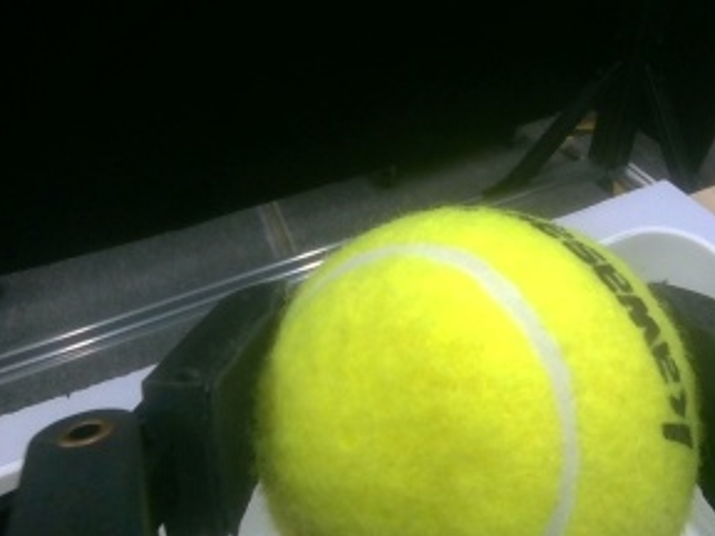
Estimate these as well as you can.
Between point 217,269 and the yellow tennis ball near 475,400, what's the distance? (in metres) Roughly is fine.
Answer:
1.25
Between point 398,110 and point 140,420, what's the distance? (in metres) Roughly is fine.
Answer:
1.17
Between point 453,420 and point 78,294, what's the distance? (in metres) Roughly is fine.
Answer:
1.34
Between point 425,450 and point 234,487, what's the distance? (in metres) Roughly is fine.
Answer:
0.03
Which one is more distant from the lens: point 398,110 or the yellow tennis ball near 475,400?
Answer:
point 398,110
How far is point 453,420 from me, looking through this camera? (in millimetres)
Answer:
65
